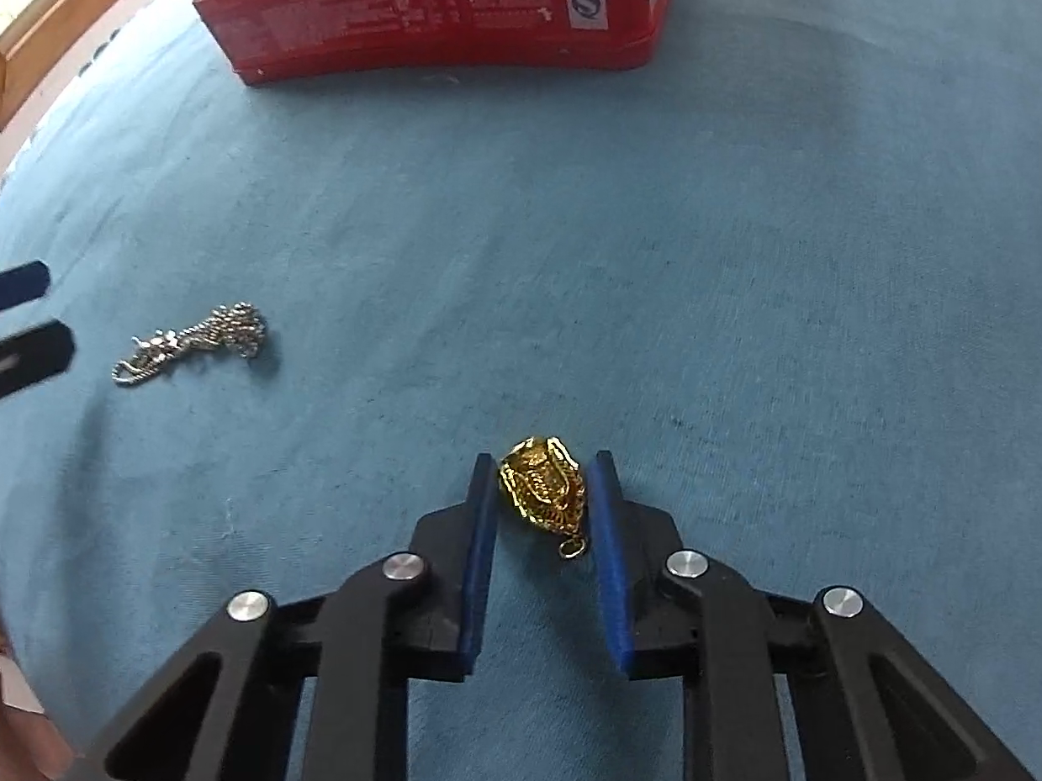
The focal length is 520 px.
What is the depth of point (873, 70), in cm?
17.2
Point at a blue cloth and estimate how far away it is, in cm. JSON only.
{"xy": [867, 273], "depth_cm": 13.6}
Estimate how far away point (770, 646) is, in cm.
6.2
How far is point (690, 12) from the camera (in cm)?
20.3
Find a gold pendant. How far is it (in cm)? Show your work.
Pixel: (540, 477)
Edge pixels: (516, 445), (584, 538)
Size in the image = sqrt((584 - 516)**2 + (538 - 445)**2) = 115 px
Actual size ~ 2.9 cm
Depth = focal length * actual size / size in the image = 520 * 2.9 / 115 = 13.1 cm
